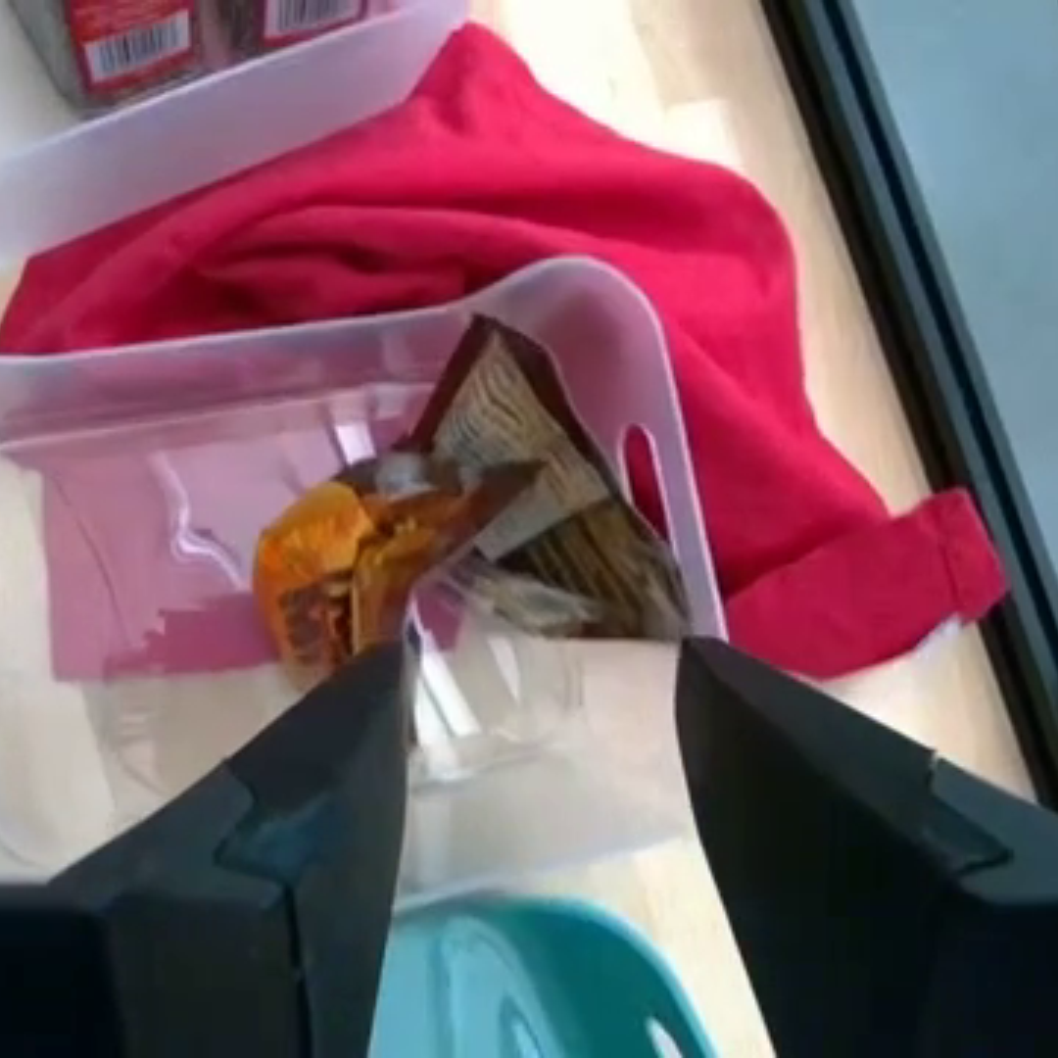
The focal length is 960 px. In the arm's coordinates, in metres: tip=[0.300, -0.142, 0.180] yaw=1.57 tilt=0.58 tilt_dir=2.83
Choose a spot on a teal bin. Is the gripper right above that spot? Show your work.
Teal bin: pixel (521, 980)
Going straight down, the gripper lands at: (355, 703)
Offset right in the picture ≈ 0.051 m
Offset up in the picture ≈ -0.081 m
Picture right, in the arm's axes = (cos(yaw), sin(yaw)) = (cos(1.57), sin(1.57)) = (0.001, 1.000)
Picture up, in the arm's axes = (-sin(yaw), cos(yaw)) = (-1.000, 0.001)
Move = offset right × picture right + offset up × picture up = 0.051 × (0.001, 1.000) + (-0.081) × (-1.000, 0.001) = (0.081, 0.051) m
Goal = tip + move = (0.300, -0.142) + (0.081, 0.051) = (0.381, -0.091) m
Length of the move = √(0.081² + 0.051²) = 0.096 m
Lined up (within 0.02 m)? 0.096 ≥ 0.02, so no
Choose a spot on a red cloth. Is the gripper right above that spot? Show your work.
Red cloth: pixel (483, 180)
Going straight down, the gripper lands at: (355, 703)
Offset right in the picture ≈ 0.025 m
Offset up in the picture ≈ 0.140 m
Picture right, in the arm's axes = (cos(yaw), sin(yaw)) = (cos(1.57), sin(1.57)) = (0.001, 1.000)
Picture up, in the arm's axes = (-sin(yaw), cos(yaw)) = (-1.000, 0.001)
Move = offset right × picture right + offset up × picture up = 0.025 × (0.001, 1.000) + 0.140 × (-1.000, 0.001) = (-0.140, 0.025) m
Goal = tip + move = (0.300, -0.142) + (-0.140, 0.025) = (0.160, -0.117) m
Length of the move = √((-0.140)² + 0.025²) = 0.142 m
Lined up (within 0.02 m)? 0.142 ≥ 0.02, so no
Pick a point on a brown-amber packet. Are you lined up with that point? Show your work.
Brown-amber packet: pixel (568, 539)
Going straight down, the gripper lands at: (355, 703)
Offset right in the picture ≈ 0.037 m
Offset up in the picture ≈ 0.035 m
Picture right, in the arm's axes = (cos(yaw), sin(yaw)) = (cos(1.57), sin(1.57)) = (0.001, 1.000)
Picture up, in the arm's axes = (-sin(yaw), cos(yaw)) = (-1.000, 0.001)
Move = offset right × picture right + offset up × picture up = 0.037 × (0.001, 1.000) + 0.035 × (-1.000, 0.001) = (-0.035, 0.037) m
Goal = tip + move = (0.300, -0.142) + (-0.035, 0.037) = (0.265, -0.105) m
Length of the move = √((-0.035)² + 0.037²) = 0.051 m
Lined up (within 0.02 m)? 0.051 ≥ 0.02, so no
